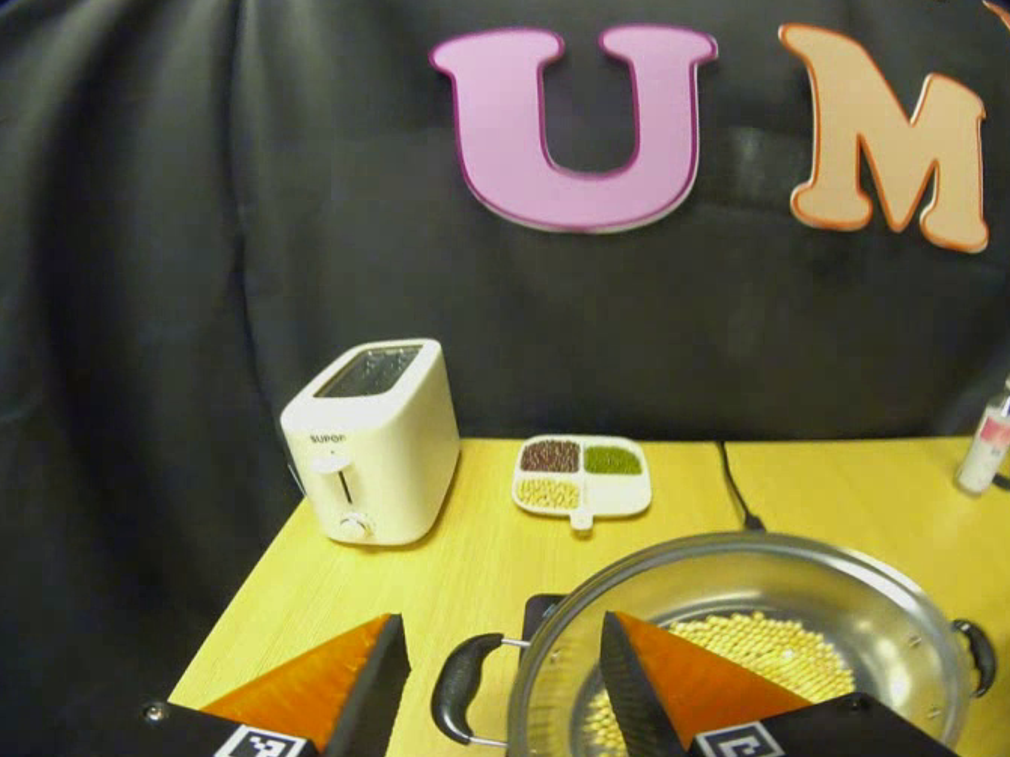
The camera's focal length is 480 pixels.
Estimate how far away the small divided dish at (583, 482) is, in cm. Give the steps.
Actual size ≈ 16.1 cm
Edges: (512, 483), (651, 483)
Apparent size = 651 − 512 = 139 px
Depth = focal length × actual size / apparent size = 480 × 16.1 / 139 = 55.6 cm
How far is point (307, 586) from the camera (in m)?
0.409
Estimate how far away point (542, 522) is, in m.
0.493
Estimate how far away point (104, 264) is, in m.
0.382
